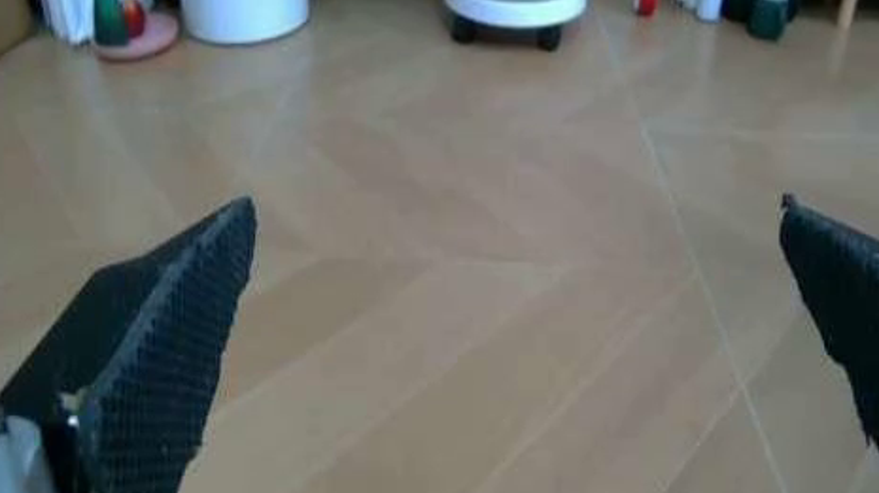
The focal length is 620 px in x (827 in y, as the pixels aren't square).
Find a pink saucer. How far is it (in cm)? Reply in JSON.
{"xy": [161, 33], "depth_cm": 165.9}
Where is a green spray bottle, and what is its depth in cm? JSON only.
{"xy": [110, 33], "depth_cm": 156.9}
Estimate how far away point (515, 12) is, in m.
1.548
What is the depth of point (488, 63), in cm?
156.4
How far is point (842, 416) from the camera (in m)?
0.780
